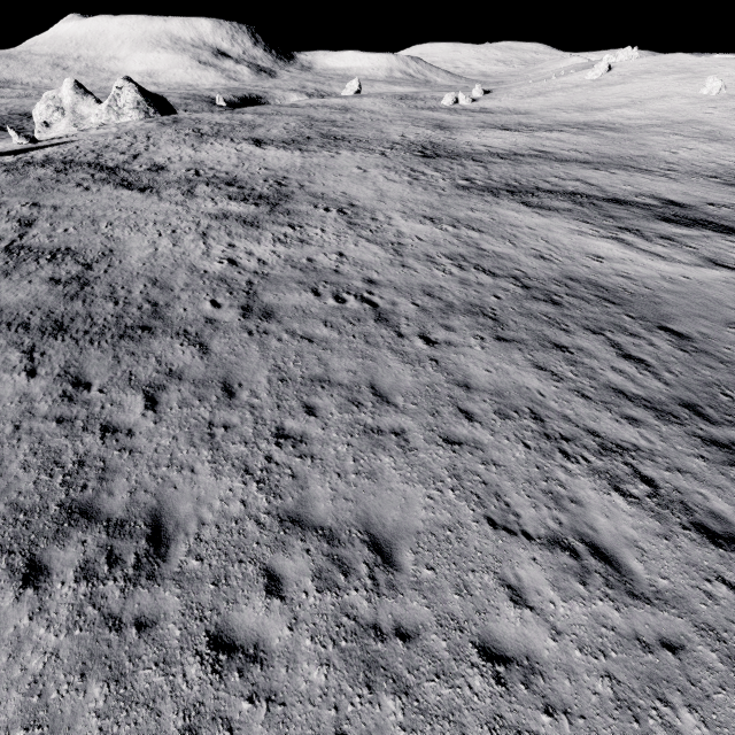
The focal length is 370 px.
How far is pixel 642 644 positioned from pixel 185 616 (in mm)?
7191

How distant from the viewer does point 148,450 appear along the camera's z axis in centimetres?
837

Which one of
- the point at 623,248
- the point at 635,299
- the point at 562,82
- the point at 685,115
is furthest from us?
the point at 562,82

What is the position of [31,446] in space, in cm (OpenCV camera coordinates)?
(-768, 180, 840)

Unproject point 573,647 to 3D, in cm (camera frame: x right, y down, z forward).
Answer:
(318, 431, 566)

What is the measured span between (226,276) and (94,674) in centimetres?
1316

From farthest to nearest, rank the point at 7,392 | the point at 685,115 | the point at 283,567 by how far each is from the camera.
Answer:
1. the point at 685,115
2. the point at 7,392
3. the point at 283,567

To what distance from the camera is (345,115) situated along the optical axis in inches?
2594

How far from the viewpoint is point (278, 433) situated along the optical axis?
884 cm

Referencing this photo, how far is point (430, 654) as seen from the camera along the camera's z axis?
18.2 feet

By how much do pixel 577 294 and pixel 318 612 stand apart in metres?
14.5

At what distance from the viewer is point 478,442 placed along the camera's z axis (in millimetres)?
8750

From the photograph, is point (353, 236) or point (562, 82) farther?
point (562, 82)

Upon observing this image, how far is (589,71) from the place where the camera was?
76188 millimetres

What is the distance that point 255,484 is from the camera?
776 cm

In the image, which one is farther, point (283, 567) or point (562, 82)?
point (562, 82)

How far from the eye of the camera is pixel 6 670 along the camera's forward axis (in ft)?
17.4

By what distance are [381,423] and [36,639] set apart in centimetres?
704

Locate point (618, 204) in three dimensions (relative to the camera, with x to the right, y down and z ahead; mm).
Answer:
(17113, -11082, 25062)

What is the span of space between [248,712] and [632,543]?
7030mm

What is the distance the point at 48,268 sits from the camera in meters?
15.6

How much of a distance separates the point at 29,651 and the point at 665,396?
14.5 metres

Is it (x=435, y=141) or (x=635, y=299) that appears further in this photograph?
(x=435, y=141)
